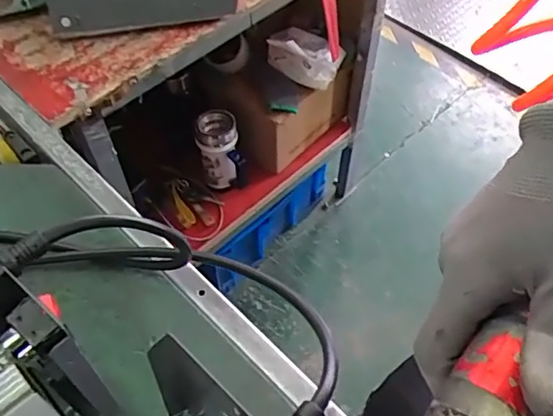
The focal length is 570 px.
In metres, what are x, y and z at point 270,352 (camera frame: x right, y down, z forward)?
(-0.005, 0.118, 0.469)

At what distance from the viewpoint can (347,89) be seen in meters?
1.218

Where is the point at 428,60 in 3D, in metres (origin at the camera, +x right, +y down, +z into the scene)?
(0.473, -0.458, 1.782)

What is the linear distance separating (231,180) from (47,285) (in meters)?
0.674

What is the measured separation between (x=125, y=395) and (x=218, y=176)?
2.355 ft

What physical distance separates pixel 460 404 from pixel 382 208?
4.194 ft

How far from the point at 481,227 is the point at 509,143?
1.502 metres

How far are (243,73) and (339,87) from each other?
0.200m

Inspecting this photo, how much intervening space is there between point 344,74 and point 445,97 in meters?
0.638

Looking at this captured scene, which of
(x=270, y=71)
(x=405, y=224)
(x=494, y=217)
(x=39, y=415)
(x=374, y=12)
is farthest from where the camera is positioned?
(x=405, y=224)

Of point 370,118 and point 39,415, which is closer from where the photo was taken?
point 39,415

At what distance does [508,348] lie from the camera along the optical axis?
23.3 centimetres

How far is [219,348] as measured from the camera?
47.1 cm

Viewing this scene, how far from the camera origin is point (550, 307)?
0.219m

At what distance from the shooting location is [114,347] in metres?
0.473

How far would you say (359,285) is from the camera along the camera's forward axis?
1335 millimetres

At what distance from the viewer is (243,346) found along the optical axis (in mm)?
471

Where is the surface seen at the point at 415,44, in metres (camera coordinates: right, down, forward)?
(0.433, -0.511, 1.790)

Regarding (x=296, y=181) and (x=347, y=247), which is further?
(x=347, y=247)

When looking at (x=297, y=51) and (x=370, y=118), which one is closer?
(x=297, y=51)

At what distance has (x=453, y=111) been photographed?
1.664 metres

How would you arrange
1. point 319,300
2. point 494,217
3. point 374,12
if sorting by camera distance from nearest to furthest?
1. point 494,217
2. point 374,12
3. point 319,300

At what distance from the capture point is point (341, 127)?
126.6 centimetres
